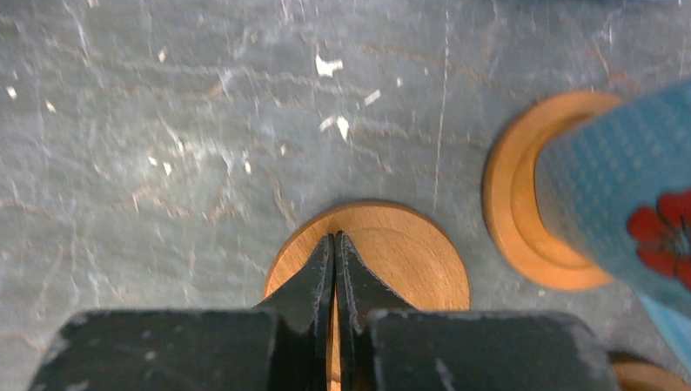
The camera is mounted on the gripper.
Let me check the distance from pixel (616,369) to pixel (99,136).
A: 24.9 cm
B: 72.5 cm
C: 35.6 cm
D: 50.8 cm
A
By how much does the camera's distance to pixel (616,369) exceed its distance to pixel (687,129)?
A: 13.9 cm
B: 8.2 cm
B
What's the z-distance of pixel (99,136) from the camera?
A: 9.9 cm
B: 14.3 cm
B
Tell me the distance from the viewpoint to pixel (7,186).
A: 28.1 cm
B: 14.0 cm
B
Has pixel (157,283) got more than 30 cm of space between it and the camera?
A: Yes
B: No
B
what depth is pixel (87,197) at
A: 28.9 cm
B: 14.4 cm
B
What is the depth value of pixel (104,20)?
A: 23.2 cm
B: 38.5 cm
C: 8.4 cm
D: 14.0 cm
D
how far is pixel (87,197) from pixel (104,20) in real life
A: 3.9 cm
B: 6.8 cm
B
